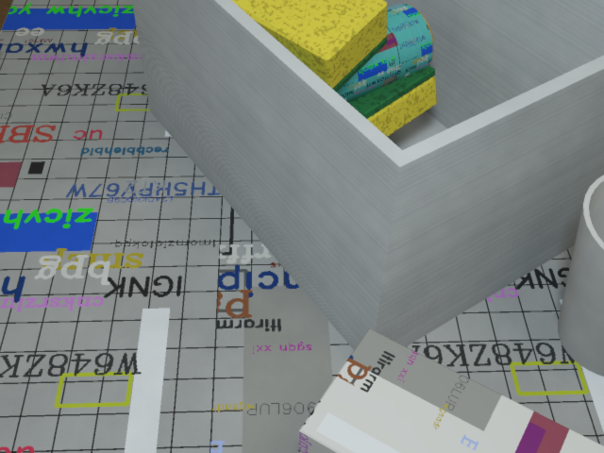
<question>Find the difference in distance from the camera, the spot at pixel 46,153 versus the spot at pixel 373,139. [cm]</question>
<answer>24.2 cm.</answer>
<question>Say the depth of the spot at pixel 547,209. [cm]</question>
<answer>47.5 cm.</answer>
<question>Estimate the distance between the camera and the spot at pixel 433,380. [cm]</question>
<answer>38.7 cm.</answer>
<question>How much farther from the camera is the spot at pixel 130,87 than the spot at pixel 395,226, in cm?</question>
<answer>28.2 cm.</answer>
